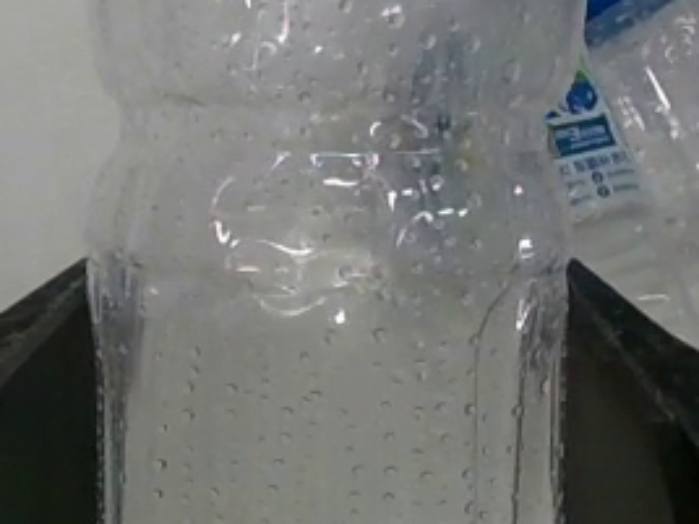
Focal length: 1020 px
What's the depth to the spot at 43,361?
The camera is 4.2 in from the spot at 43,361.
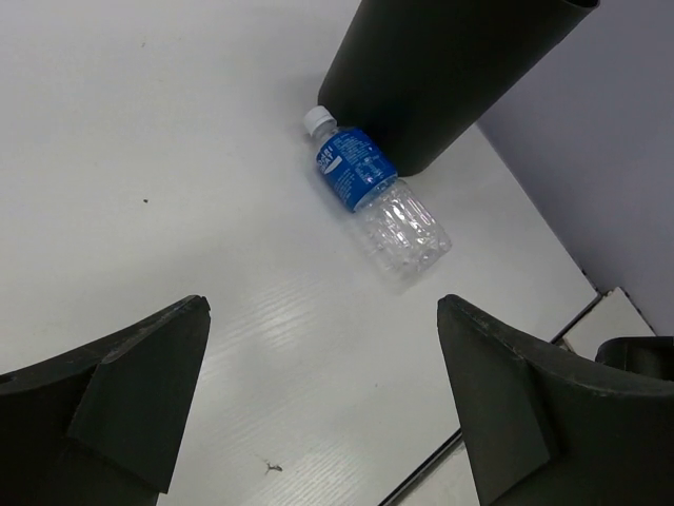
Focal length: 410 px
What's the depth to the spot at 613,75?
The camera is 22.0 in from the spot at 613,75.
